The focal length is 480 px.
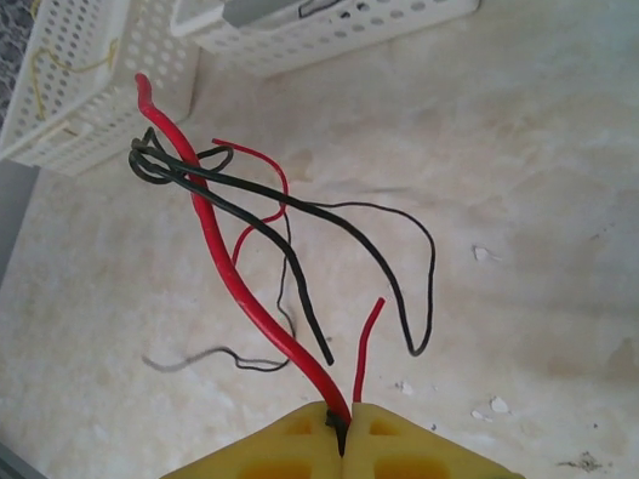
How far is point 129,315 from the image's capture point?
426 millimetres

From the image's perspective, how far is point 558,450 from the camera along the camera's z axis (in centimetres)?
18.8

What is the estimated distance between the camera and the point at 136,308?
42.2 cm

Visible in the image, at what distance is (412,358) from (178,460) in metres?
0.193

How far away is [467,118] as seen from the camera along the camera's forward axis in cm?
26.4

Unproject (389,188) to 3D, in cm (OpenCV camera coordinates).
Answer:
(4.2, -3.0, 28.4)

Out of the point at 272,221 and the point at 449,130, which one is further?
the point at 272,221

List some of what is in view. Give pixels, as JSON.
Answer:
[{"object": "cables", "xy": [227, 267]}]

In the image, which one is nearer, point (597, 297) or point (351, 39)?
point (597, 297)

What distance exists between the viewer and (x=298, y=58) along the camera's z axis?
0.356m

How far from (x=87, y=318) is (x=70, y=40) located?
1.269 ft

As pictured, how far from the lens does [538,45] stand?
24.9 cm

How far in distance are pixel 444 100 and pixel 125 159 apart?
374 mm

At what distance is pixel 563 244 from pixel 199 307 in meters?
0.260

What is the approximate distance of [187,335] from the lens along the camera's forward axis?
36.5 cm

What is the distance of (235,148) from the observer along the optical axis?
396 mm

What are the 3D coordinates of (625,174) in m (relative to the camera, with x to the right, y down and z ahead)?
(0.135, -0.029, 0.203)
